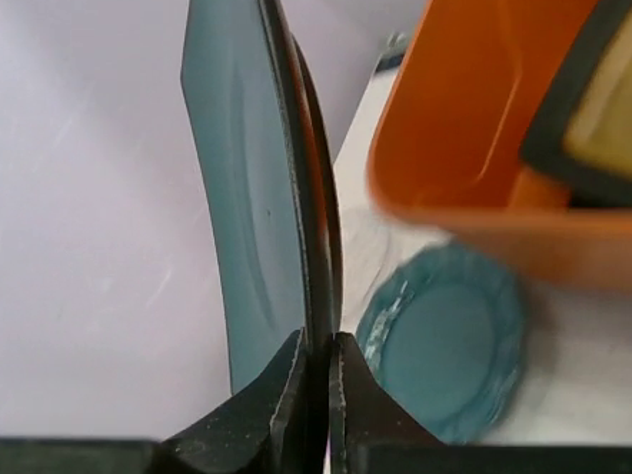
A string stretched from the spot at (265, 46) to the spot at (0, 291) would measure 64.2 centimeters.
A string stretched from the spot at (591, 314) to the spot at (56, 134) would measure 60.6 centimeters.
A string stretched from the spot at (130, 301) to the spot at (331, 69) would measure 44.3 centimeters.
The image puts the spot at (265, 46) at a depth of 13.3 centimeters.
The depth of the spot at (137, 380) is 74.3 centimeters.
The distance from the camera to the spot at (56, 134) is 68.2 centimeters.
